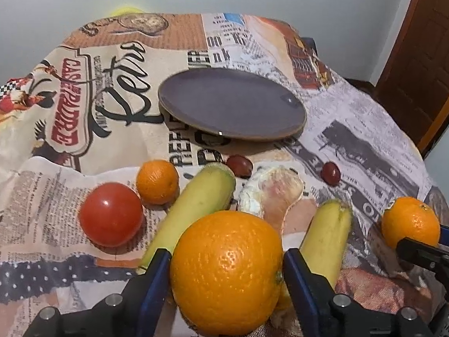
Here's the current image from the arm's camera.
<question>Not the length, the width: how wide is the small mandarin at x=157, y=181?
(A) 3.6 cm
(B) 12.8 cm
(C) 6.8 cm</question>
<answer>(A) 3.6 cm</answer>
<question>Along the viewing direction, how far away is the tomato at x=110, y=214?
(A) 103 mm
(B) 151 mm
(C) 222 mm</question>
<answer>(B) 151 mm</answer>
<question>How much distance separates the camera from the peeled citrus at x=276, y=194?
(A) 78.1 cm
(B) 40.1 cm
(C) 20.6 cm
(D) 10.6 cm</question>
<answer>(C) 20.6 cm</answer>
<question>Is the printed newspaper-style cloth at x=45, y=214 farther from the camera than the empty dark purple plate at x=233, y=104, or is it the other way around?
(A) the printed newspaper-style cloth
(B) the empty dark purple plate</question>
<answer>(B) the empty dark purple plate</answer>
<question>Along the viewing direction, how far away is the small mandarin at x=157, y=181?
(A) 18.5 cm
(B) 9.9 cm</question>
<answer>(A) 18.5 cm</answer>
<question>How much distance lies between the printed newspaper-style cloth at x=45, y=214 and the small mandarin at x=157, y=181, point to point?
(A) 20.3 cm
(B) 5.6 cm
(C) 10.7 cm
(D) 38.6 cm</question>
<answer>(C) 10.7 cm</answer>
